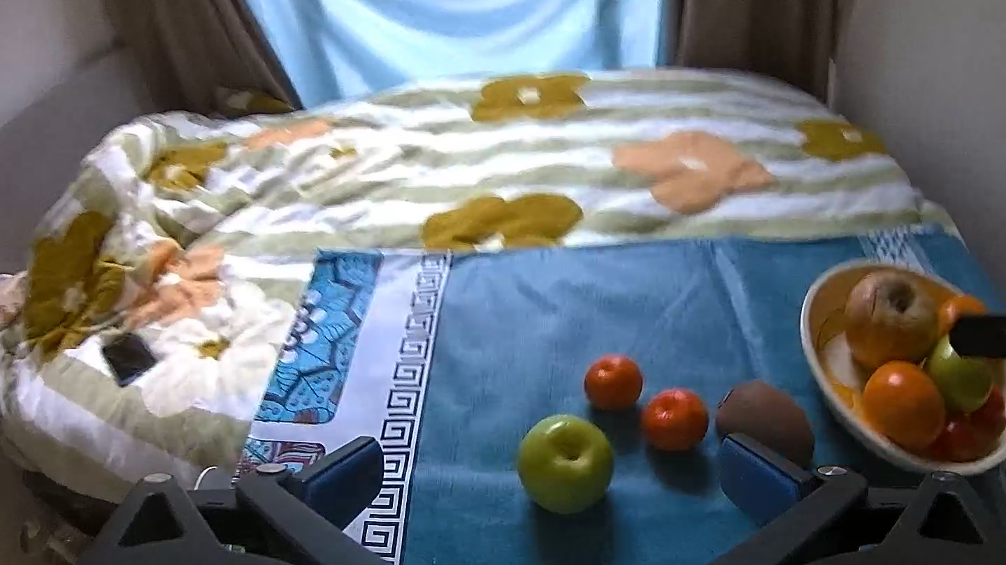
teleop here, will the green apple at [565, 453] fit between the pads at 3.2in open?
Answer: Yep
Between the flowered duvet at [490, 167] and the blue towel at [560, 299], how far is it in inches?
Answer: Roughly 24.5in.
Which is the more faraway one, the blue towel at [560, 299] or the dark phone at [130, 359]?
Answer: The dark phone is more distant.
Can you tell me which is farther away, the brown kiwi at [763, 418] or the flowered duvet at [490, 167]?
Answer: Farther: the flowered duvet
